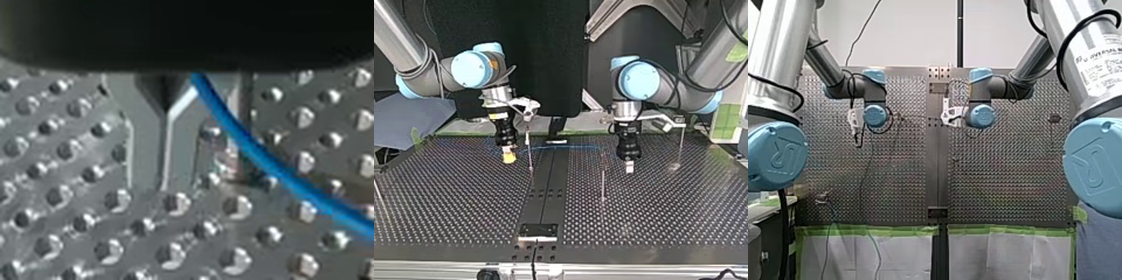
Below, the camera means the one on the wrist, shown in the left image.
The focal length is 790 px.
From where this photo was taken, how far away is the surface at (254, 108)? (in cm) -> 29.0 centimetres
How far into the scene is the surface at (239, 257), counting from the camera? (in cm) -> 25.3 centimetres
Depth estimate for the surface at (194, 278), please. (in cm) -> 24.8 centimetres
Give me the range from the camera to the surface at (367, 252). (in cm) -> 25.2 centimetres
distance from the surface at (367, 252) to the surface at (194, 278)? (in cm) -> 5.3 centimetres
